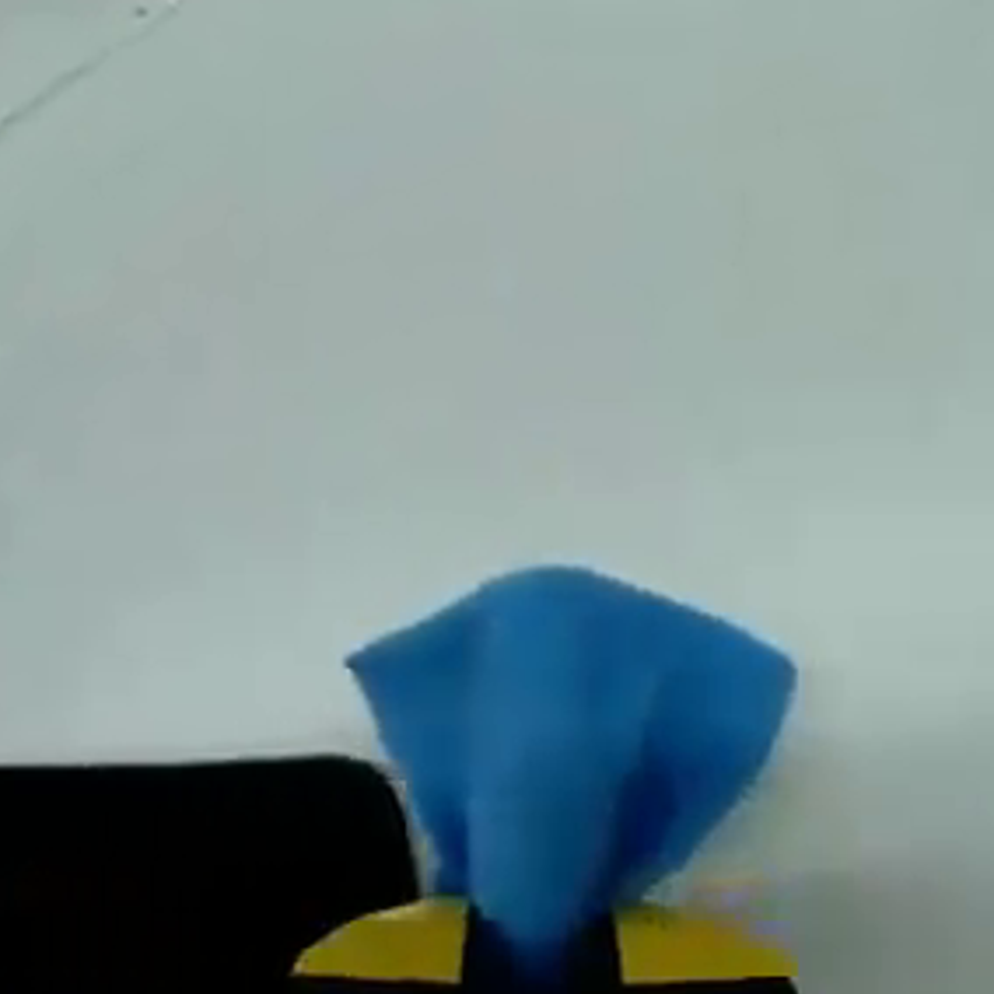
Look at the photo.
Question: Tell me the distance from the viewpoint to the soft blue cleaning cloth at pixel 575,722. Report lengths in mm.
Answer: About 101 mm.

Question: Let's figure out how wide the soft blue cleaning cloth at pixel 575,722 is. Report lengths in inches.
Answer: About 2.1 in.

